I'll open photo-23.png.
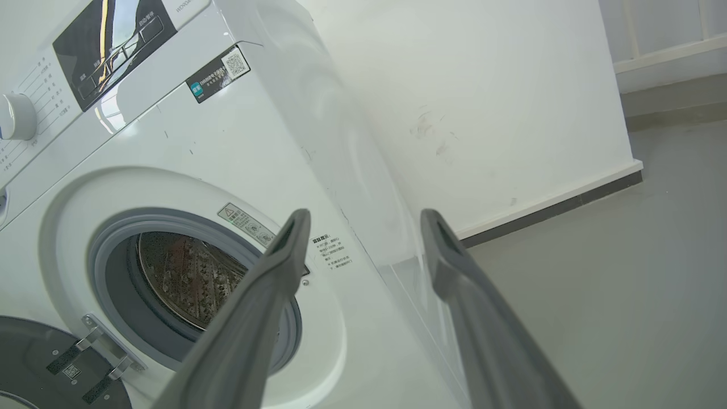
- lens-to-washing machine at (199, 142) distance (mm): 293
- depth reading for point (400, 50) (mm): 796
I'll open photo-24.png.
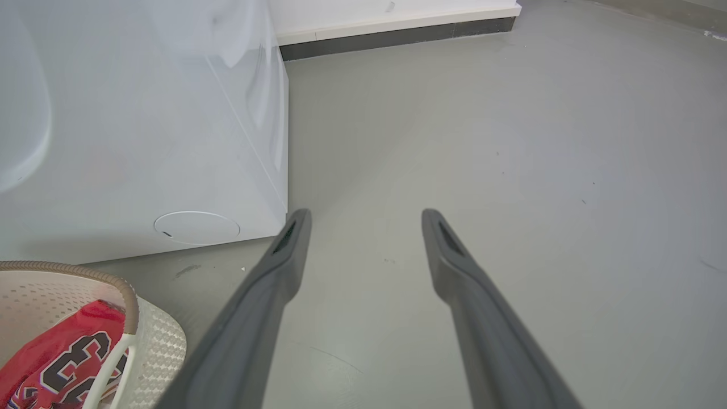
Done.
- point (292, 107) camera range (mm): 716
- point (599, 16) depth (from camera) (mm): 865
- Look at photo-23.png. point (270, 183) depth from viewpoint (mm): 303
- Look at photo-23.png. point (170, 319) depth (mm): 539
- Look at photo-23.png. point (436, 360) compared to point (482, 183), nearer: point (436, 360)
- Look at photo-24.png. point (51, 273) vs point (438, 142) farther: point (438, 142)
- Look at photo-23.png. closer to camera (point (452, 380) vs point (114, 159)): point (114, 159)
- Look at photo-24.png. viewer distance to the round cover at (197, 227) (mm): 416
